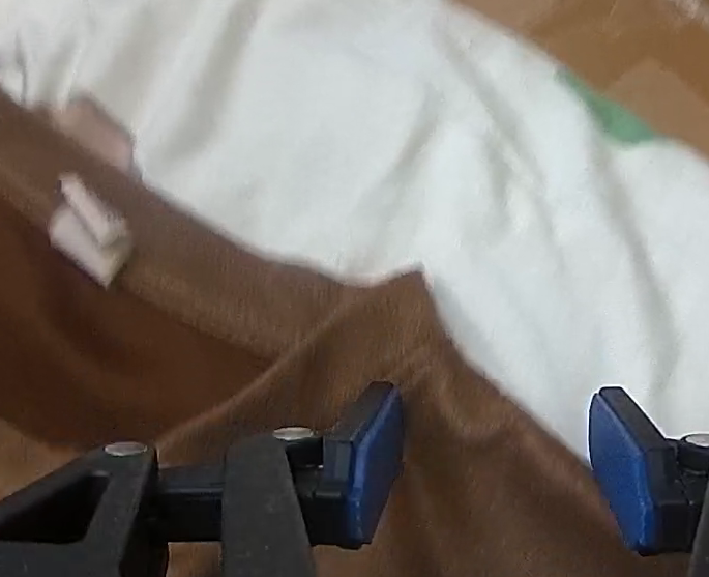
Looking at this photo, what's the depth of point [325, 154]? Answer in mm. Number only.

214

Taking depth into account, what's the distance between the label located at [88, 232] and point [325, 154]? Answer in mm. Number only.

70

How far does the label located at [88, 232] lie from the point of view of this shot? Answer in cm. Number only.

20.2

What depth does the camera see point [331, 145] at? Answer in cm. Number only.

21.5

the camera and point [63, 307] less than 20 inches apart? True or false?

true

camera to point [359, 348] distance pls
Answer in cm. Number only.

16.4

